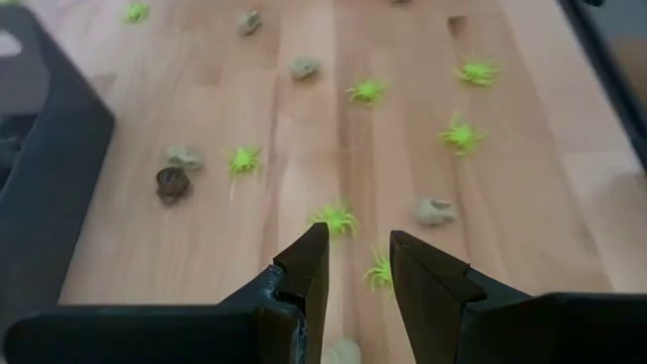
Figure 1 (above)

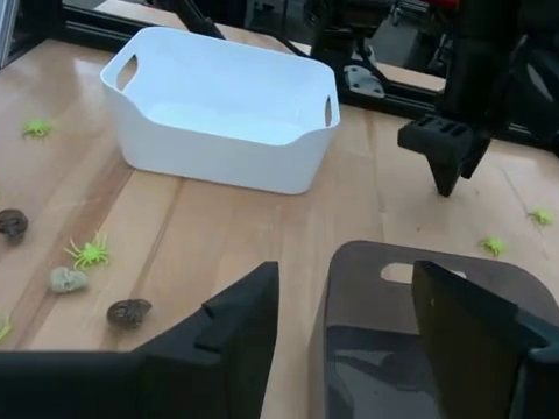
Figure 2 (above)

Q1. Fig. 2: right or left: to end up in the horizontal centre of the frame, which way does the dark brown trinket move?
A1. right

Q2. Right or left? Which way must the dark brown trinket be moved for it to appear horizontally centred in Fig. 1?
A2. right

